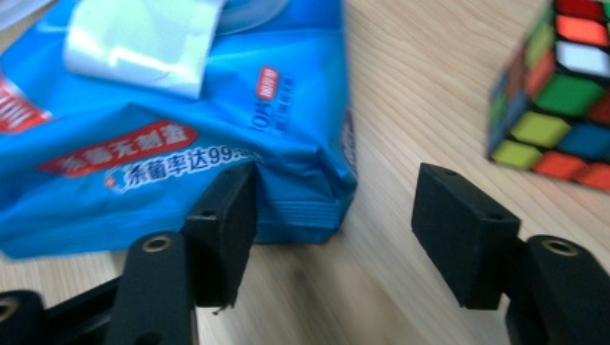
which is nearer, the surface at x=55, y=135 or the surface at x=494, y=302 The surface at x=494, y=302.
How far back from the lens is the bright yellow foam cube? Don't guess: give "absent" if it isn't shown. absent
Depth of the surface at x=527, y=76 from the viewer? 0.133 metres.
